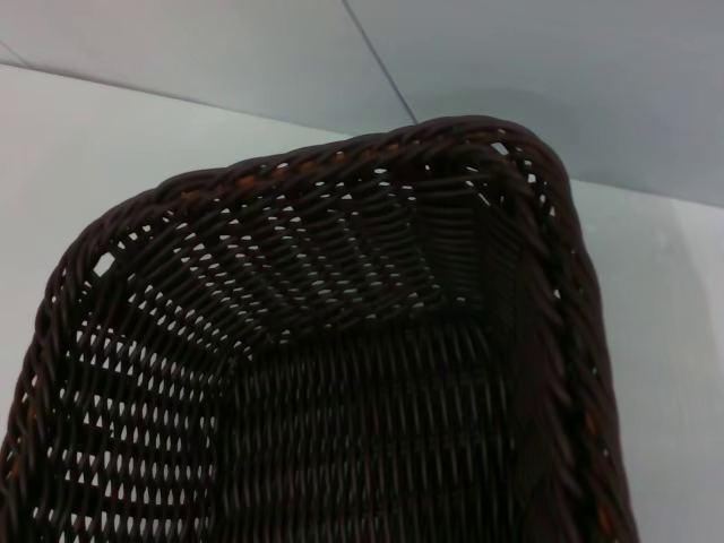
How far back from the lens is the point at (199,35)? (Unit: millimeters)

About 348 mm from the camera.

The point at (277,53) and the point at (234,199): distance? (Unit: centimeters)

Looks like 10.8 cm.

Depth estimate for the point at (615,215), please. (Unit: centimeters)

I'd estimate 29.6 cm.

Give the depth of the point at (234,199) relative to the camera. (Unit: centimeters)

That's 25.2 cm.

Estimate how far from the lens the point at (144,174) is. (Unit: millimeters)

I'd estimate 443 mm.

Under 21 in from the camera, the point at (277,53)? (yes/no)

Yes

